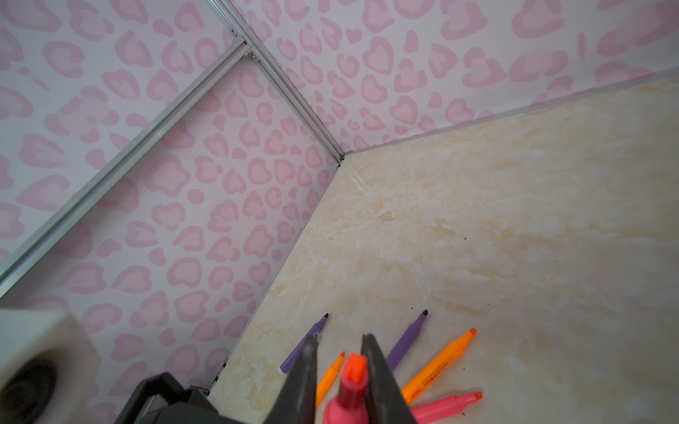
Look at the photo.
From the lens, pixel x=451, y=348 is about 275 mm away.
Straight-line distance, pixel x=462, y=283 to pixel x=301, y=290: 326 mm.
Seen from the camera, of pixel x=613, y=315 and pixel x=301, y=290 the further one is pixel x=301, y=290.
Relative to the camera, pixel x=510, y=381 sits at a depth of 238 mm.
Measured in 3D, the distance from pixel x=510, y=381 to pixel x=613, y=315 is 110 mm.
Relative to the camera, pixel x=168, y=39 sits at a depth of 531 mm.
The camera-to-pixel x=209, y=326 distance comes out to 603 mm.
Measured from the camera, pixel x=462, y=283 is 320 mm away.
